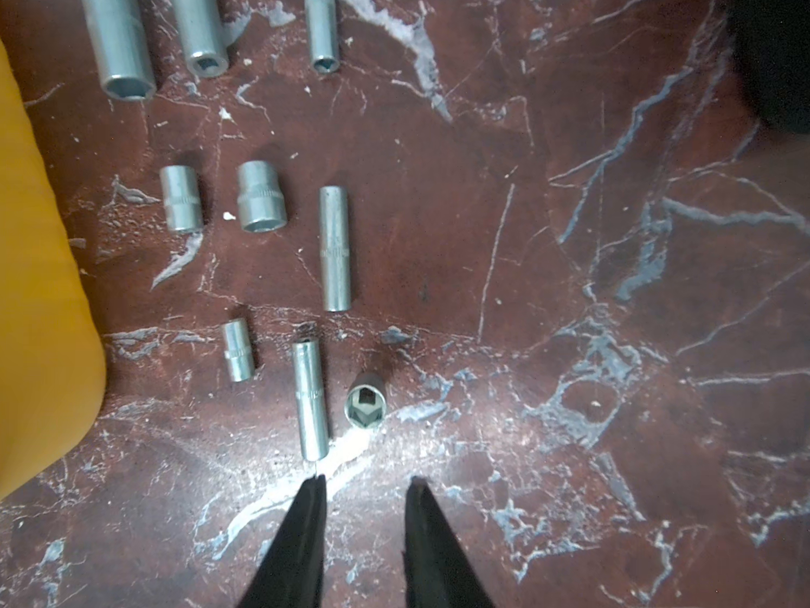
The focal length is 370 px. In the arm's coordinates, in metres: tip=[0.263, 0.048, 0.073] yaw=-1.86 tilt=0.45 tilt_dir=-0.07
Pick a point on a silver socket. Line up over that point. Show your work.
Silver socket: pixel (303, 351)
Spot straight below the gripper: (377, 424)
Offset right in the image ≈ -0.031 m
Offset up in the image ≈ 0.025 m
Image right, in the arm's axes = (cos(yaw), sin(yaw)) = (cos(-1.86), sin(-1.86)) = (-0.285, -0.958)
Image up, in the arm's axes = (-sin(yaw), cos(yaw)) = (0.958, -0.285)
Move = offset right · image right + offset up · image up = -0.031 · (-0.285, -0.958) + 0.025 · (0.958, -0.285) = (0.033, 0.023) m
New position = tip + move = (0.263, 0.048) + (0.033, 0.023) = (0.296, 0.071) m
Length of the move = √(0.033² + 0.023²) = 0.040 m
Lined up to begin with (within 0.02 m)? 0.040 ≥ 0.02, so no
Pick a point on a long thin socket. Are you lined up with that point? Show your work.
Long thin socket: pixel (115, 32)
Spot straight below the gripper: (377, 424)
Offset right in the image ≈ -0.104 m
Offset up in the image ≈ 0.141 m
Image right, in the arm's axes = (cos(yaw), sin(yaw)) = (cos(-1.86), sin(-1.86)) = (-0.285, -0.958)
Image up, in the arm's axes = (-sin(yaw), cos(yaw)) = (0.958, -0.285)
Move = offset right · image right + offset up · image up = -0.104 · (-0.285, -0.958) + 0.141 · (0.958, -0.285) = (0.165, 0.059) m
New position = tip + move = (0.263, 0.048) + (0.165, 0.059) = (0.428, 0.107) m
Length of the move = √(0.165² + 0.059²) = 0.175 m
Lined up (within 0.02 m)? 0.175 ≥ 0.02, so no
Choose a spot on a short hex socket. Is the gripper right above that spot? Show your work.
Short hex socket: pixel (259, 202)
Spot straight below the gripper: (377, 424)
Offset right in the image ≈ -0.046 m
Offset up in the image ≈ 0.080 m
Image right, in the arm's axes = (cos(yaw), sin(yaw)) = (cos(-1.86), sin(-1.86)) = (-0.285, -0.958)
Image up, in the arm's axes = (-sin(yaw), cos(yaw)) = (0.958, -0.285)
Move = offset right · image right + offset up · image up = -0.046 · (-0.285, -0.958) + 0.080 · (0.958, -0.285) = (0.090, 0.021) m
New position = tip + move = (0.263, 0.048) + (0.090, 0.021) = (0.353, 0.069) m
Length of the move = √(0.090² + 0.021²) = 0.092 m
Lined up (within 0.02 m)? 0.092 ≥ 0.02, so no
